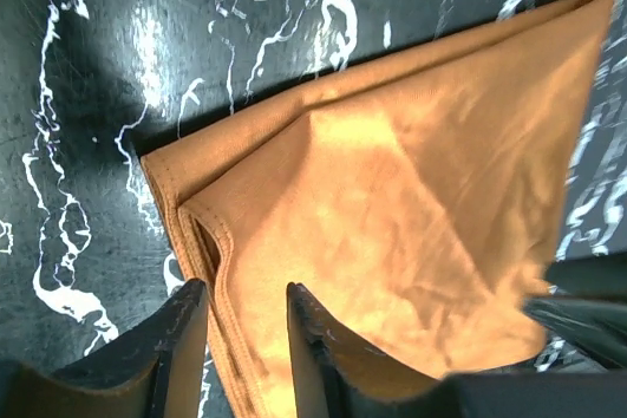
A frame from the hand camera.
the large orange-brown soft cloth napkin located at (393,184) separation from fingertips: 0.128 m
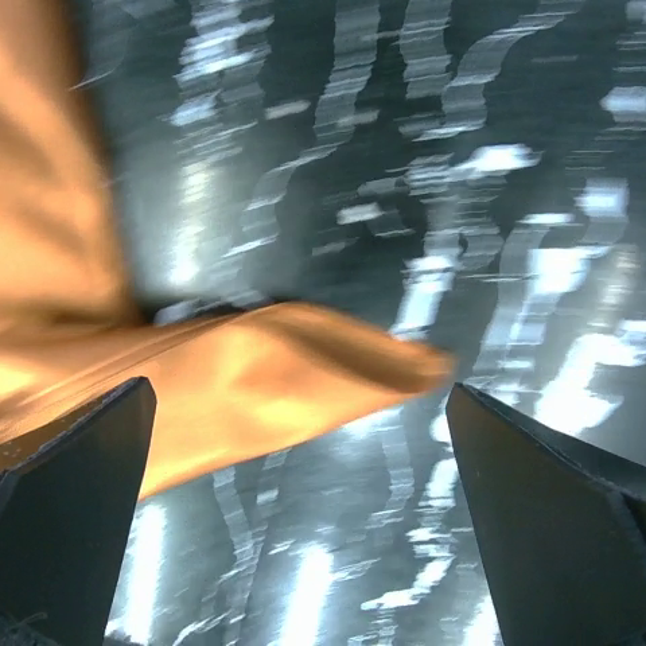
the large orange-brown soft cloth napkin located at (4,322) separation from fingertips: 0.162 m
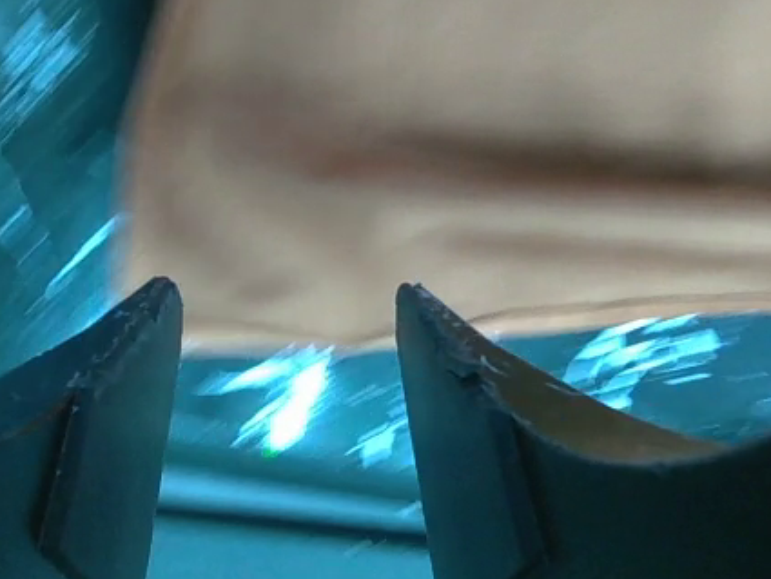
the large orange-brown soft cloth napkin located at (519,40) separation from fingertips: 0.084 m
